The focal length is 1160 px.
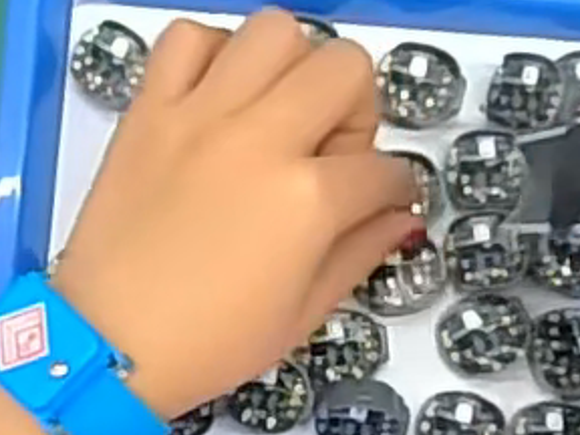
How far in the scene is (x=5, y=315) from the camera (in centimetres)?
29.0

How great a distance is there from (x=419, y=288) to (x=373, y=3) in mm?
98

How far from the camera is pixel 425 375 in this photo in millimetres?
376

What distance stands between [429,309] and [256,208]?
0.325 ft

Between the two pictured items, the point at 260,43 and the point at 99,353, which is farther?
the point at 260,43

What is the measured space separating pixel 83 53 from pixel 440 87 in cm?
11.7

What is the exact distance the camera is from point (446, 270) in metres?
0.377

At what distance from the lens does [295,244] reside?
30.2cm

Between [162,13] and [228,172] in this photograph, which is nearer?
[228,172]

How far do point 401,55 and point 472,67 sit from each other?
2.3 cm

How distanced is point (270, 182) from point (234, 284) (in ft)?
0.093

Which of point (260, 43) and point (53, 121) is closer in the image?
point (260, 43)

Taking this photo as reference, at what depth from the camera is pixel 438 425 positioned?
37.3 cm

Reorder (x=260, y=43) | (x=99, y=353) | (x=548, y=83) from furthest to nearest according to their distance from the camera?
(x=548, y=83), (x=260, y=43), (x=99, y=353)

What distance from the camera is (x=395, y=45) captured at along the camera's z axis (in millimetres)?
380

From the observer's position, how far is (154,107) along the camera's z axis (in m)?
0.318

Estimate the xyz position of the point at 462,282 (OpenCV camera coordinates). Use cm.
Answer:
(5.5, 2.1, 37.7)

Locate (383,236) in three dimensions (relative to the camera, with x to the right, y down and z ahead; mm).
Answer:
(27, 6, 344)

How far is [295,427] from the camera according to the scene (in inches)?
14.53

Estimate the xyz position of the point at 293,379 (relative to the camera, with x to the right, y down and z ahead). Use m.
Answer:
(0.001, 0.053, 0.373)

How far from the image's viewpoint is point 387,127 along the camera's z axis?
1.249 ft

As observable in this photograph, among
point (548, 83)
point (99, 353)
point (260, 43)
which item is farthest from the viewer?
point (548, 83)

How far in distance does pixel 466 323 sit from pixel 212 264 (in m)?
0.109
